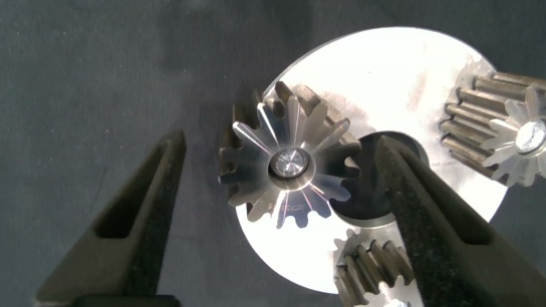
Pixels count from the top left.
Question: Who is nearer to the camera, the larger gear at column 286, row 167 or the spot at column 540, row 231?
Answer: The larger gear at column 286, row 167 is closer.

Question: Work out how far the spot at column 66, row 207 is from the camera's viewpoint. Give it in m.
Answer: Depth: 0.150 m.

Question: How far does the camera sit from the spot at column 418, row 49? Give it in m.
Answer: 0.138 m or so.

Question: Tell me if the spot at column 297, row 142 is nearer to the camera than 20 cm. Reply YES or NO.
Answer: YES.

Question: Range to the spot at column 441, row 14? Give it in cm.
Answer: Roughly 14.4 cm.

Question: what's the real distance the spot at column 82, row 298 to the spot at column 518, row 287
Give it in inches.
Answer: 3.5 in

